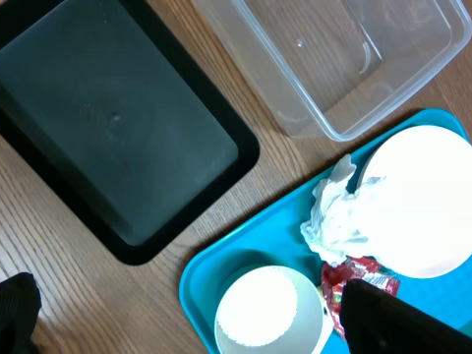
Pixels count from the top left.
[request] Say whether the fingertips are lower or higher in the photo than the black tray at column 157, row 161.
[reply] Lower.
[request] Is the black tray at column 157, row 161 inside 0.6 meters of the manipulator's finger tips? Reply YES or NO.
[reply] YES.
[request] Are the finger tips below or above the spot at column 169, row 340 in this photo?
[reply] Above.
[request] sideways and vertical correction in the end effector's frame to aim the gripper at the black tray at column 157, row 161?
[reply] Left: 0.037 meters, down: 0.067 meters.
